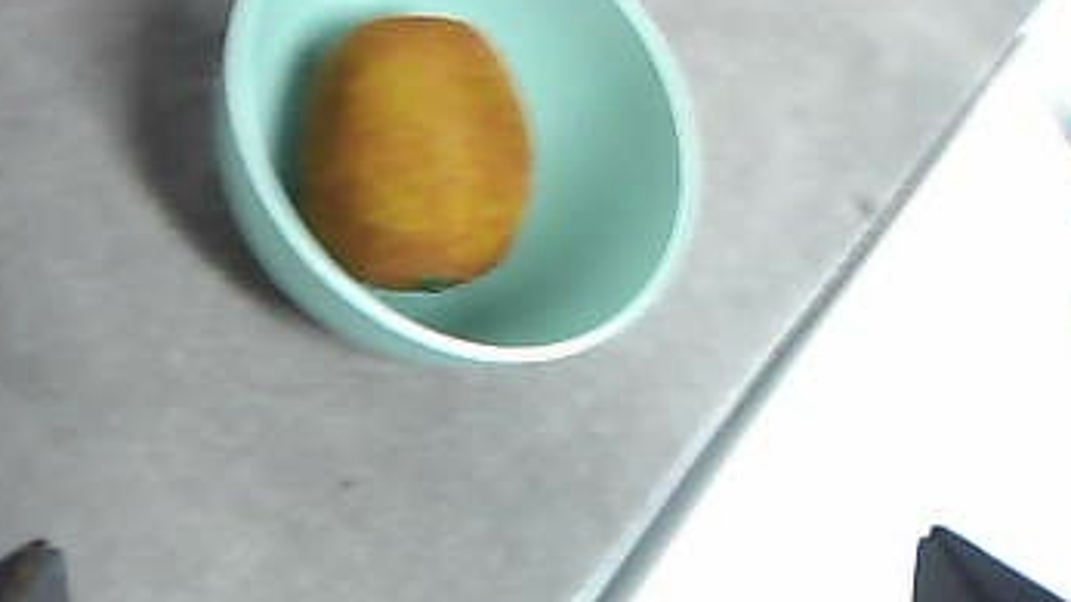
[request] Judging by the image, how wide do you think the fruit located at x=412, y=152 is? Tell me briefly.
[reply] roughly 5.7 centimeters
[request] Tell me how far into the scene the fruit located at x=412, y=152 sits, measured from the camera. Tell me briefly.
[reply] Estimated at 32.6 centimeters.
